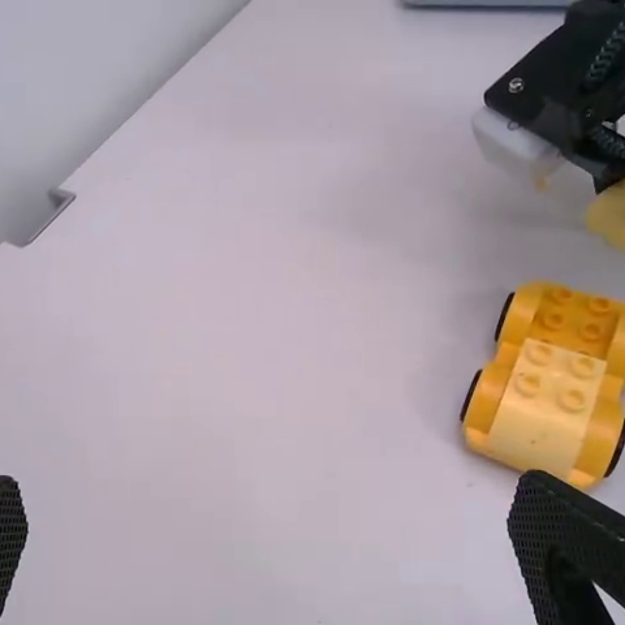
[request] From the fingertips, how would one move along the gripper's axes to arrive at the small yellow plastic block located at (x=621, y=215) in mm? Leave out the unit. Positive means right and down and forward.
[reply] [191, -2, 198]
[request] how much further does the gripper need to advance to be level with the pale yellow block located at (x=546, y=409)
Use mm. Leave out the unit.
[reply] 94
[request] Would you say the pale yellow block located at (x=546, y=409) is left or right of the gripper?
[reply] right
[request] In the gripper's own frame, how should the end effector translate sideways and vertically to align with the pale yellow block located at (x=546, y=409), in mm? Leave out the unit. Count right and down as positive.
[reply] [110, 48]
